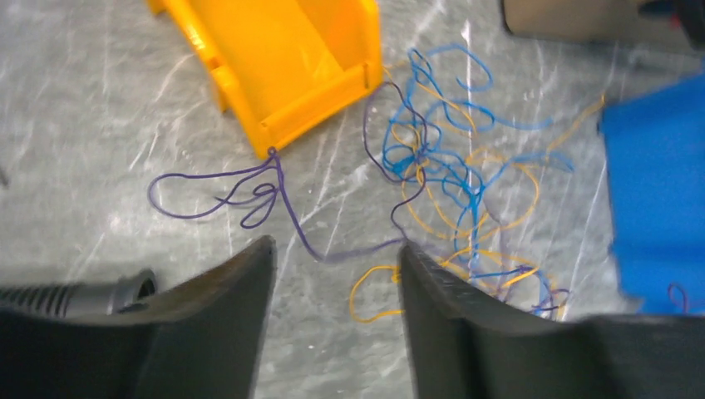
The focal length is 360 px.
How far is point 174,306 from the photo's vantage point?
0.077 meters

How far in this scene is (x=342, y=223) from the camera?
1.003ft

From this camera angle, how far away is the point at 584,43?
412mm

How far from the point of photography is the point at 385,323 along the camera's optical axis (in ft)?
1.012

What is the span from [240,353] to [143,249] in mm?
198

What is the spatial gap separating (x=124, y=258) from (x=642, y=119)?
48.7 centimetres

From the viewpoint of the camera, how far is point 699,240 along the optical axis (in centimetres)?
31.4

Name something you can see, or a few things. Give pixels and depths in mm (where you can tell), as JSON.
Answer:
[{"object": "marble table", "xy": [83, 125], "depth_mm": 256}, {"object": "blue bin", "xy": [658, 208], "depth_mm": 349}, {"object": "orange bin", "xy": [283, 58], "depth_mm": 301}, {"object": "dark violet cable", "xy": [274, 187]}, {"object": "black hose", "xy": [66, 295], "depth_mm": 211}]

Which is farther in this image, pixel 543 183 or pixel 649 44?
pixel 649 44

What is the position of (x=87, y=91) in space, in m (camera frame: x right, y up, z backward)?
(-0.193, 0.081, -0.259)

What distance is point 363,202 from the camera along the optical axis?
12.33 inches

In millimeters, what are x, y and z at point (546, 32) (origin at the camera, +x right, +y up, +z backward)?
(204, 178, -372)

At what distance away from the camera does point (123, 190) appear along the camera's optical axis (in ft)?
0.852

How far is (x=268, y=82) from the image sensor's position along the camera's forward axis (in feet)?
0.971

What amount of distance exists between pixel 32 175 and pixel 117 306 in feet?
0.388

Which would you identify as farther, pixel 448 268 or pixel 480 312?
pixel 448 268

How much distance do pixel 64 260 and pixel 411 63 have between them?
1.057ft

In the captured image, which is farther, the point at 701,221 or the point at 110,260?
the point at 701,221
